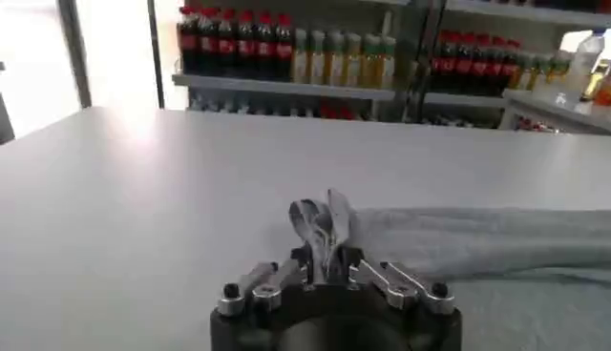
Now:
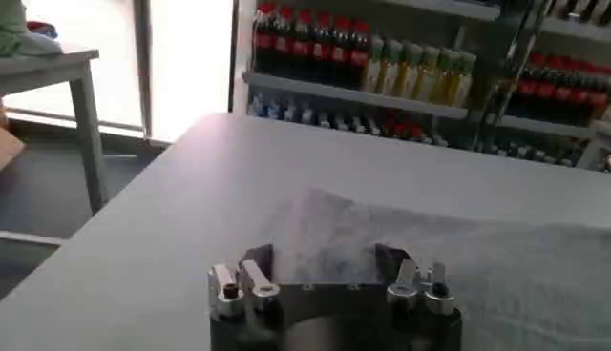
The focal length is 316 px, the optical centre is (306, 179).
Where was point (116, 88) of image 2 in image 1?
[55, 105]
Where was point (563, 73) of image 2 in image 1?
[478, 49]
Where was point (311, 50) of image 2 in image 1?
[237, 47]
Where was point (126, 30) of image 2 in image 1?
[56, 44]
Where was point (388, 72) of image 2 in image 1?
[314, 61]
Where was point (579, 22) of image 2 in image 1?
[483, 1]
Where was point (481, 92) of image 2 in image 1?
[404, 72]
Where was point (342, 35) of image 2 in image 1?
[265, 30]
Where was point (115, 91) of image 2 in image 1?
[55, 108]
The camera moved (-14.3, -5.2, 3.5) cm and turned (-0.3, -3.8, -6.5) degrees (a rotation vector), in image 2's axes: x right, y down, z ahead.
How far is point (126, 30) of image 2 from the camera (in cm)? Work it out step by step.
In image 1: (56, 44)
Lens distortion: small
Corrected for the turn = (56, 44) rotated by (0.3, 3.8, 6.5) degrees = (104, 23)
Disparity in x = 104 - 126 = -22 px
Pixels from centre = 104 - 306 = -202 px
Depth = (focal length * move right - pixels from centre * move ahead) / disparity = (316 * (-14.3) - (-202) * 3.5) / (-22) = (-4518.8 - (-707)) / (-22) = -3811.8 / (-22) = 173.3 cm
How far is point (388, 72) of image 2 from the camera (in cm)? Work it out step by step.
In image 1: (314, 61)
Lens distortion: small
Corrected for the turn = (314, 61) rotated by (0.3, 3.8, 6.5) degrees = (349, 61)
Disparity in x = 349 - 388 = -39 px
Pixels from centre = 349 - 306 = 43 px
Depth = (focal length * move right - pixels from centre * move ahead) / disparity = (316 * (-14.3) - 43 * 3.5) / (-39) = (-4518.8 - 150.5) / (-39) = -4669.3 / (-39) = 119.7 cm
